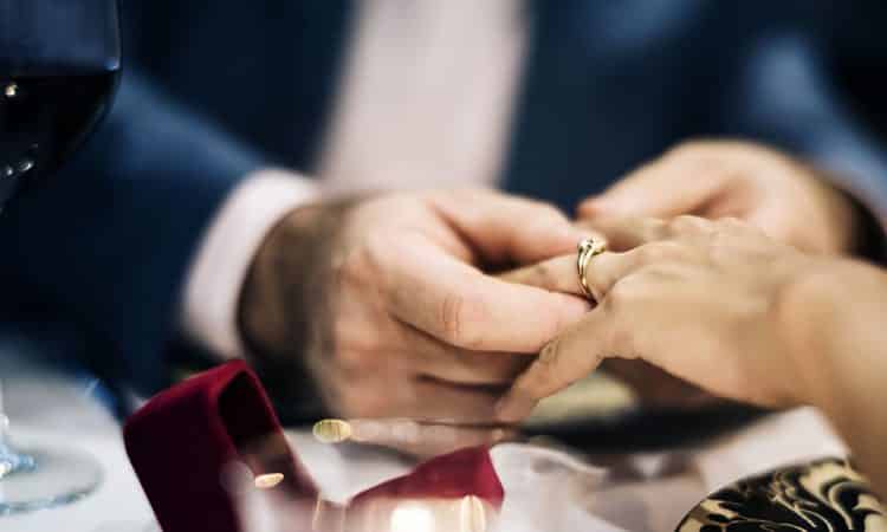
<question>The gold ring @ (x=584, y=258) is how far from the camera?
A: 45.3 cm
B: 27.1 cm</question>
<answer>A</answer>
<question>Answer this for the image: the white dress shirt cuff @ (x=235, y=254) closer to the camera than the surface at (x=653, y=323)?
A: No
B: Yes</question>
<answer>A</answer>
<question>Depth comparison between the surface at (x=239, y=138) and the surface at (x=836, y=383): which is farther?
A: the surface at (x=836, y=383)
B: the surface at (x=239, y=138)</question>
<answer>B</answer>
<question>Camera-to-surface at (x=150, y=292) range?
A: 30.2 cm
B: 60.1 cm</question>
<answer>B</answer>
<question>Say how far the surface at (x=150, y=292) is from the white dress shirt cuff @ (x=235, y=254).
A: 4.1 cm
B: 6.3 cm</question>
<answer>A</answer>
